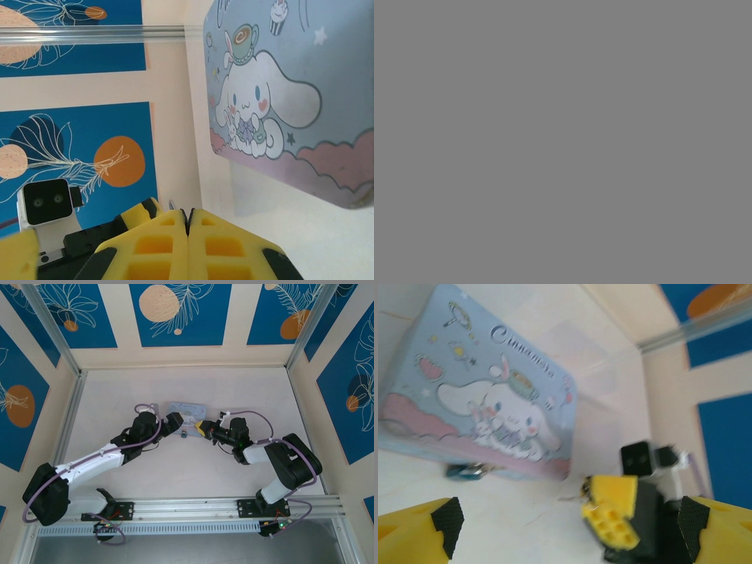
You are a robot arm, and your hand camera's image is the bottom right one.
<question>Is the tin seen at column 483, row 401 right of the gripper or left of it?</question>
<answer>Hmm, left.</answer>
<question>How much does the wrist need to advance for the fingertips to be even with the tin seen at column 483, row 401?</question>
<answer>Estimated 4.0 inches.</answer>
